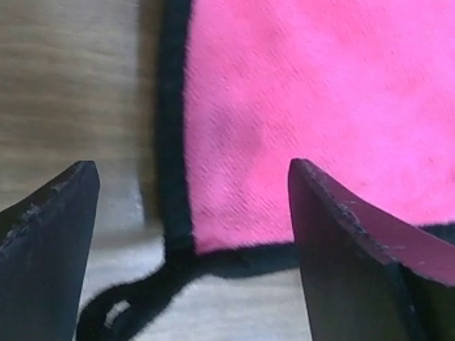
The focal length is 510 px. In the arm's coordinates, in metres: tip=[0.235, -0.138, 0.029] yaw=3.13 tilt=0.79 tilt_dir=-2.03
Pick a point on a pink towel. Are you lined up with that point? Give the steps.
Pink towel: pixel (378, 29)
Where the gripper would land if lowered straight down: (168, 151)
Offset right in the picture ≈ 0.082 m
Offset up in the picture ≈ 0.037 m
Picture right, in the arm's axes = (cos(yaw), sin(yaw)) = (cos(3.13), sin(3.13)) = (-1.000, 0.012)
Picture up, in the arm's axes = (-sin(yaw), cos(yaw)) = (-0.012, -1.000)
Move = offset right × picture right + offset up × picture up = 0.082 × (-1.000, 0.012) + 0.037 × (-0.012, -1.000) = (-0.082, -0.036) m
New position = tip + move = (0.235, -0.138) + (-0.082, -0.036) = (0.153, -0.174) m
Distance to move = √((-0.082)² + (-0.036)²) = 0.090 m
Lined up (within 0.02 m)? 0.090 ≥ 0.02, so no
